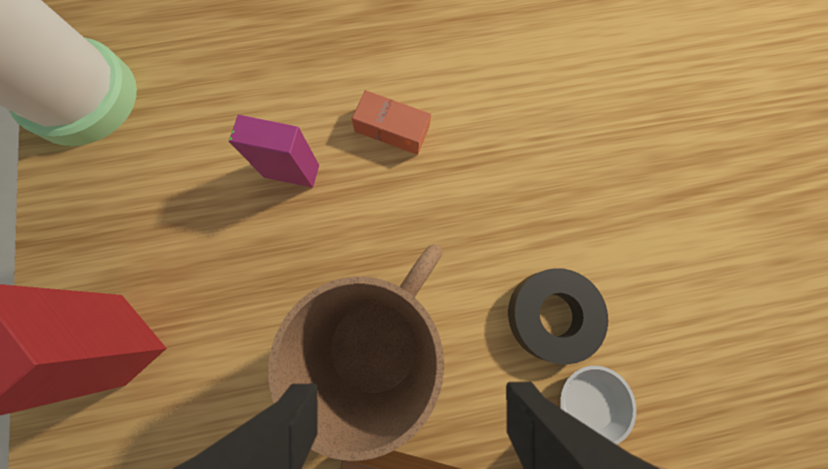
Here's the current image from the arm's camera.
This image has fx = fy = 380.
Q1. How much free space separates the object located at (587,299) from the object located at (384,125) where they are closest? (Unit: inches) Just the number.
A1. 5.2

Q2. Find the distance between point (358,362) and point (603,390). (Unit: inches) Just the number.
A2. 7.1

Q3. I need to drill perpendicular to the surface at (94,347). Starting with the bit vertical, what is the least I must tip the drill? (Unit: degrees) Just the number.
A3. 90

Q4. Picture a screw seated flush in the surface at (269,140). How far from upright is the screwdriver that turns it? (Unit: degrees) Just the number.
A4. 0

